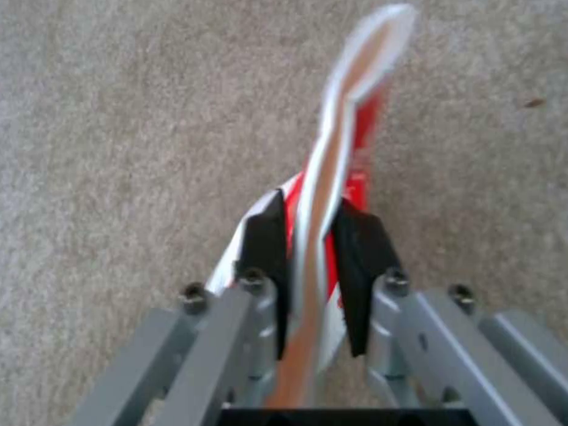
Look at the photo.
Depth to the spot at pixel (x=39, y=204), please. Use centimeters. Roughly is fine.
27 centimeters, roughly.

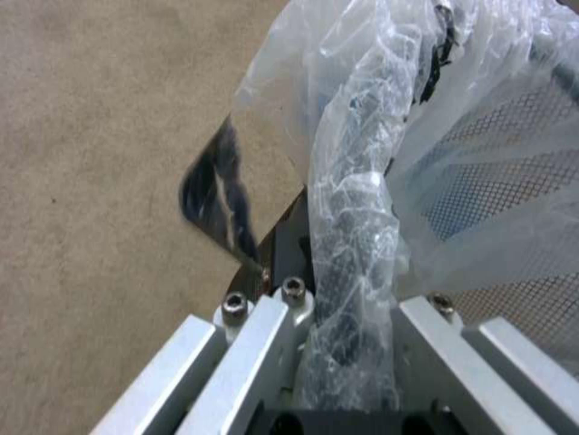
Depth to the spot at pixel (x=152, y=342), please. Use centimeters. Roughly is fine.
41 centimeters, roughly.

